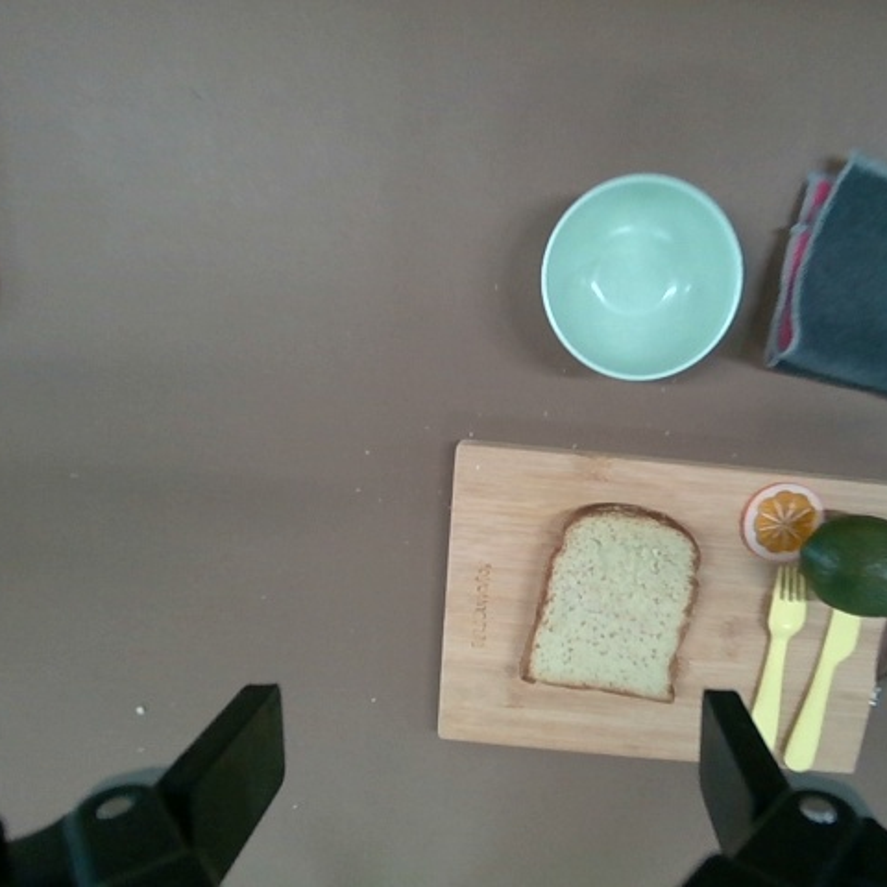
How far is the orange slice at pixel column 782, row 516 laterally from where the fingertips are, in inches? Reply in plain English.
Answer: It comes to 7.1 in right.
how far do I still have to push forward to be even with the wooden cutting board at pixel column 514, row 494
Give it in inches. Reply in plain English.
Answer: 13.4 in from the fingertips.
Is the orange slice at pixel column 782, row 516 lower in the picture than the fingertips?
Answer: No.
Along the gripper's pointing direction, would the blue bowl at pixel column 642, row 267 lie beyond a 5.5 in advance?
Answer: yes
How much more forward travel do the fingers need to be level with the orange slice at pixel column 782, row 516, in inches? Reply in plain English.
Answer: Roughly 13.1 in.
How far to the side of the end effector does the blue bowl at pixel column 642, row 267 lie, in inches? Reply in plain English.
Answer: Maybe 3.0 in right.
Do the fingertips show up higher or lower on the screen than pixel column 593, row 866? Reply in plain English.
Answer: The fingertips are higher in the 2D image.
